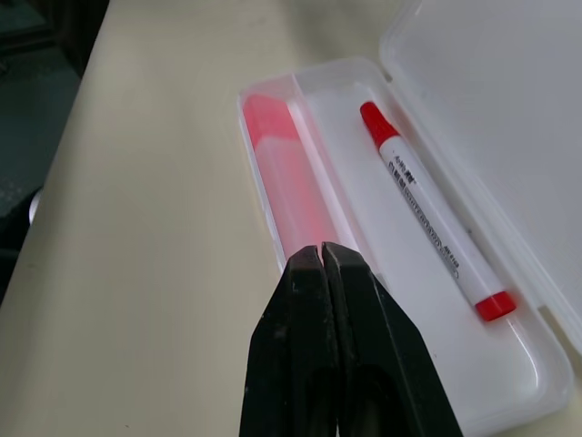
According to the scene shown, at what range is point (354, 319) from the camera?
6.5 centimetres

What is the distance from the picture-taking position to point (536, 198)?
5.67 inches

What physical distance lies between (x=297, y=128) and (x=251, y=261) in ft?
0.277

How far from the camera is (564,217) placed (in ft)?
0.444

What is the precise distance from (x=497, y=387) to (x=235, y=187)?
149 millimetres

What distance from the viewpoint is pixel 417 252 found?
6.52 inches

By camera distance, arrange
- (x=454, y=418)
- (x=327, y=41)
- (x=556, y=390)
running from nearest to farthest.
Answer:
(x=454, y=418)
(x=556, y=390)
(x=327, y=41)

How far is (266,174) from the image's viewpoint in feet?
0.585

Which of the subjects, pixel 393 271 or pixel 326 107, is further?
pixel 326 107

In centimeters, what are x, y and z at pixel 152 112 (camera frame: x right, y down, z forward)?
(-8.7, -6.9, 23.3)

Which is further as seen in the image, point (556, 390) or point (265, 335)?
point (556, 390)

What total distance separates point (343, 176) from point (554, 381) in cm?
12.3

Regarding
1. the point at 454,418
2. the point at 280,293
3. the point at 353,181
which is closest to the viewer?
the point at 454,418

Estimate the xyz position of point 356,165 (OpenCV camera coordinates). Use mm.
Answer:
(37, -29, 193)

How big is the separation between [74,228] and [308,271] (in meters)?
0.168

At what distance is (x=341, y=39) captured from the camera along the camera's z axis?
24.4 cm

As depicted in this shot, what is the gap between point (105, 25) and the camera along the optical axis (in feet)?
0.967

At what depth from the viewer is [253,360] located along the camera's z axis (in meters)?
0.063

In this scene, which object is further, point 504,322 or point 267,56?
point 267,56

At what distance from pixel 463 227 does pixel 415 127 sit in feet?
0.197

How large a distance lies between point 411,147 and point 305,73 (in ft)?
0.277

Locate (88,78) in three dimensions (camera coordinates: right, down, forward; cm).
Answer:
(-14.5, -10.2, 26.0)

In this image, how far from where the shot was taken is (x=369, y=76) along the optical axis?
220 millimetres
